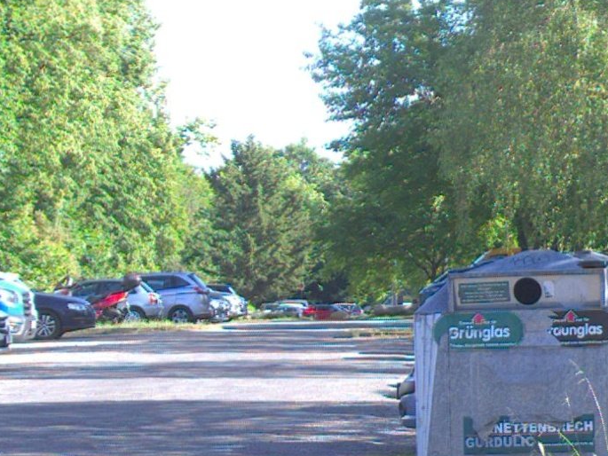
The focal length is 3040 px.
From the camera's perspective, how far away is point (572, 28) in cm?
5913

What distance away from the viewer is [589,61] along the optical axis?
6040 cm

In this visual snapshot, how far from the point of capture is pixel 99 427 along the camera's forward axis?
1071 inches

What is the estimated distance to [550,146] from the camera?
59.3m

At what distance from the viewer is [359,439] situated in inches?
1009

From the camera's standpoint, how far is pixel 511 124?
6008 cm
